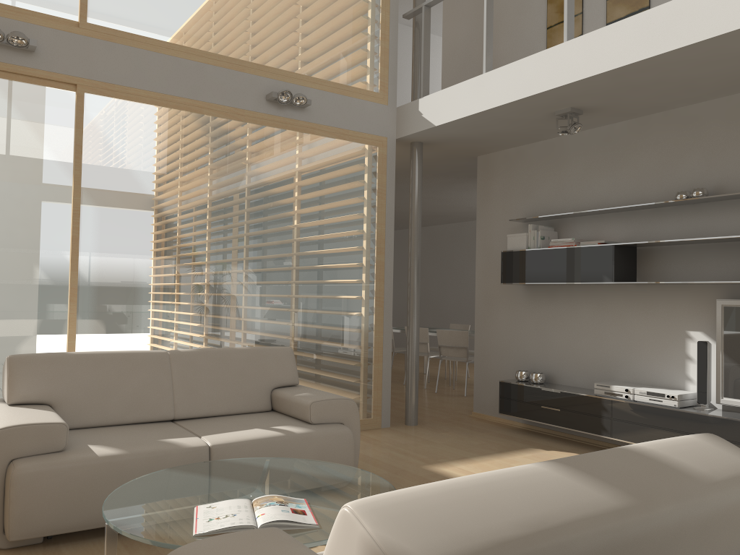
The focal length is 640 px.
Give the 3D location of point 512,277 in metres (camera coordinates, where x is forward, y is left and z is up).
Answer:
(5.84, -1.29, 0.00)

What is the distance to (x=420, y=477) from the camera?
431cm

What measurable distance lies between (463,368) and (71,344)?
7.68 meters

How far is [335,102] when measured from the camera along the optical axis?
5673 millimetres

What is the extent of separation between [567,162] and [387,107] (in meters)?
1.72

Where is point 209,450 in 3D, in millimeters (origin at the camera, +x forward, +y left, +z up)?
(3391, 847, -916)

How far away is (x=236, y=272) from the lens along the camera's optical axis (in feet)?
16.8

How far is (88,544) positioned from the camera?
120 inches

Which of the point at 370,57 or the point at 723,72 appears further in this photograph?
the point at 370,57

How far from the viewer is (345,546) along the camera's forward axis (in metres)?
1.11

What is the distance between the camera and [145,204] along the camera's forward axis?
4736 mm

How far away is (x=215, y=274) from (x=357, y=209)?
1459 mm

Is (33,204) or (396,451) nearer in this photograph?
(33,204)

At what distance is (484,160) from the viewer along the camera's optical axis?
662 centimetres

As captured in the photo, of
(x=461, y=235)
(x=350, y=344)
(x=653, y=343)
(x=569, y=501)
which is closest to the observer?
(x=569, y=501)

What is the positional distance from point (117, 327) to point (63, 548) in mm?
1898

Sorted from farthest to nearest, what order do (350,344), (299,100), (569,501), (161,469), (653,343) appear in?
(350,344) > (299,100) > (653,343) > (161,469) > (569,501)

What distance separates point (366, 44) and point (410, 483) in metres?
3.88

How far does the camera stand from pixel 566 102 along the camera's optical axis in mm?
4819

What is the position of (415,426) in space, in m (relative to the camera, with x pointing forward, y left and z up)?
(6.01, -0.43, -1.40)

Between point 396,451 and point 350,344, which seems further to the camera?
point 350,344

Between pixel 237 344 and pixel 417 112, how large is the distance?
260 cm

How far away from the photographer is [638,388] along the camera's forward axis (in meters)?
4.84
